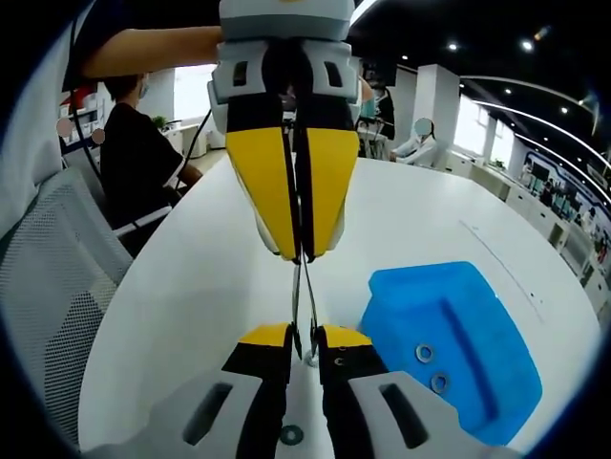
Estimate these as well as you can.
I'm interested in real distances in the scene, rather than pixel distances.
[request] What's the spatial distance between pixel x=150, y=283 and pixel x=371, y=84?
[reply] 209.2 centimeters
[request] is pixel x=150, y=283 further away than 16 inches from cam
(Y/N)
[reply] N
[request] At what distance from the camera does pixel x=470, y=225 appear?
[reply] 33.4 centimeters
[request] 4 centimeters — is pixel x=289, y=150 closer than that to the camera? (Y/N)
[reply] N
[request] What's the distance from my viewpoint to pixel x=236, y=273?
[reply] 19.6 centimeters
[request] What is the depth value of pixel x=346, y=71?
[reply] 7.8 centimeters
